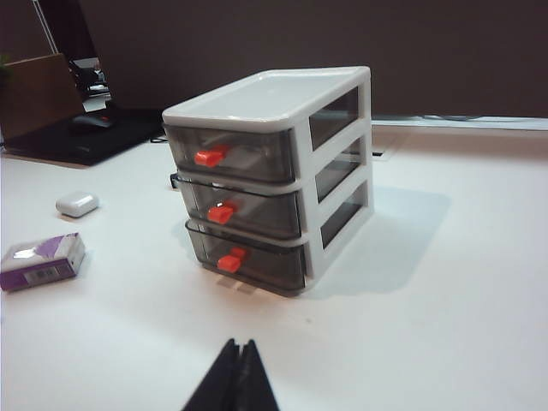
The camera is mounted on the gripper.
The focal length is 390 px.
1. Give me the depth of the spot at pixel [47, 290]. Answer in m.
It's about 0.405 m away.
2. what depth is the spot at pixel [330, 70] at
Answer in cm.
I'd estimate 39.5 cm.
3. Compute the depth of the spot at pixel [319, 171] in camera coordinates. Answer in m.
0.357 m, roughly.
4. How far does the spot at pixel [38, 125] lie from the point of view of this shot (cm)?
Approximately 102.9 cm.
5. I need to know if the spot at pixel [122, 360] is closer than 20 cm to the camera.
No
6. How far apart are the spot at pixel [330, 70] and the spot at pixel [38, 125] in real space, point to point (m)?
About 0.934 m apart.
